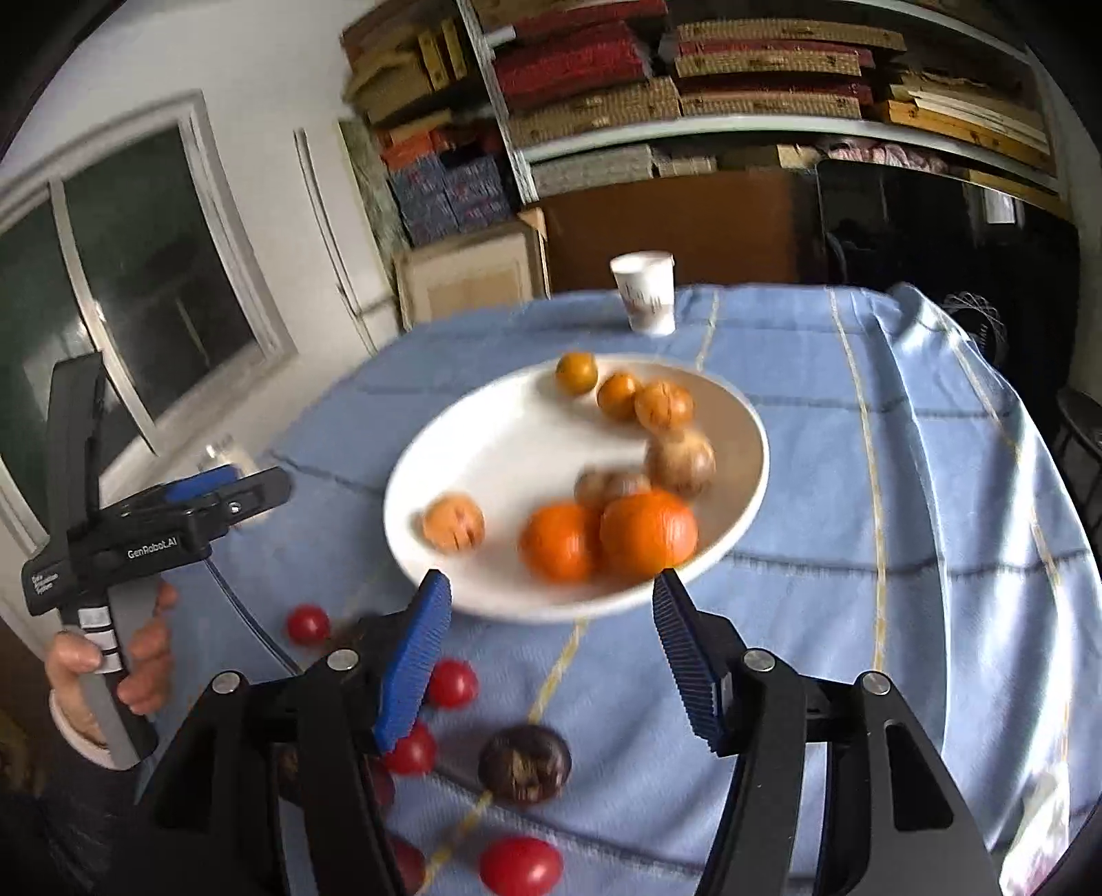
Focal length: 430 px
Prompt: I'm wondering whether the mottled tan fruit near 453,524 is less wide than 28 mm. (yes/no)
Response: No

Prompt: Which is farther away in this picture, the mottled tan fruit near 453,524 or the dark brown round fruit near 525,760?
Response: The mottled tan fruit

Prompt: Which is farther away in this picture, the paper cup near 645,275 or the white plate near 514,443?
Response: The paper cup

